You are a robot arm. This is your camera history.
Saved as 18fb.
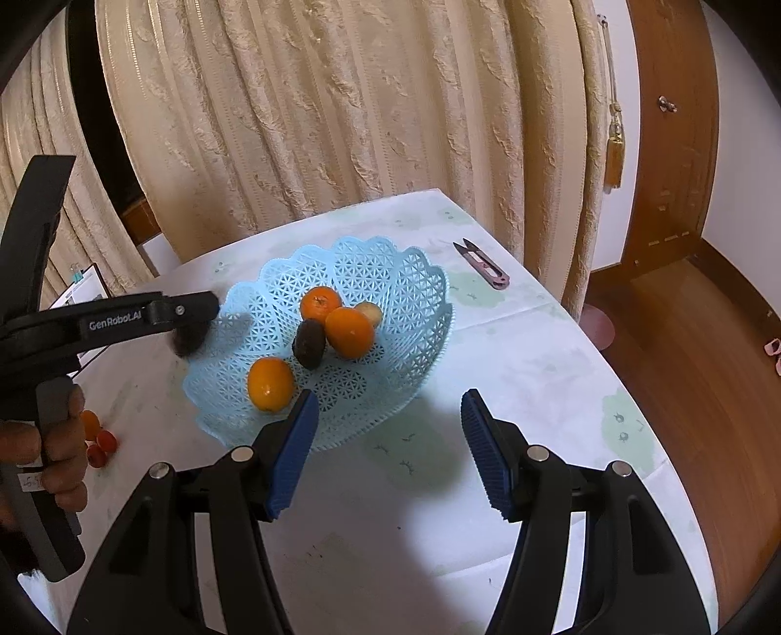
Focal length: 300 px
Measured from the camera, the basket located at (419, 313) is 0.233 meters away.
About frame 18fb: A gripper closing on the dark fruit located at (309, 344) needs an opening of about 0.026 meters.
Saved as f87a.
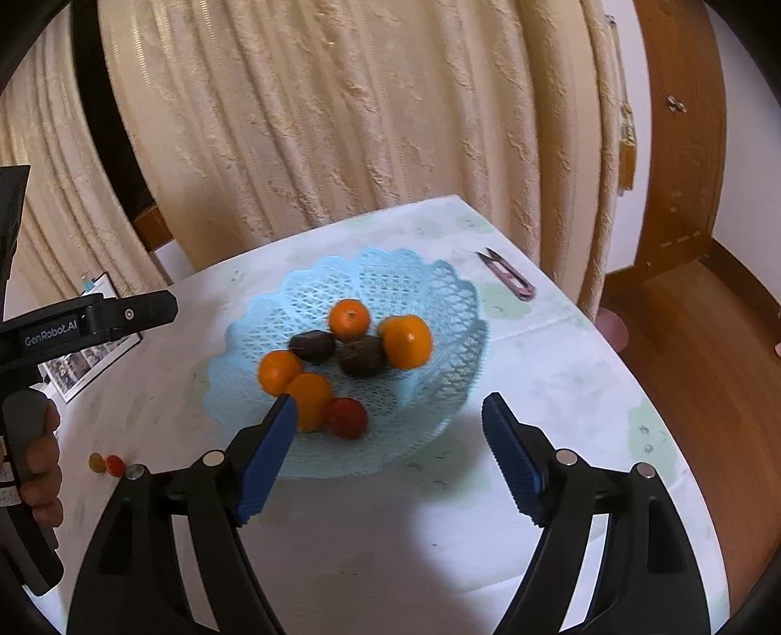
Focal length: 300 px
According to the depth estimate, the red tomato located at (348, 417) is 0.192 meters from the camera.
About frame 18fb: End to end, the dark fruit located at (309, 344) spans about 0.038 meters.
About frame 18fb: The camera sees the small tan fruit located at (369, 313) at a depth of 0.245 meters.
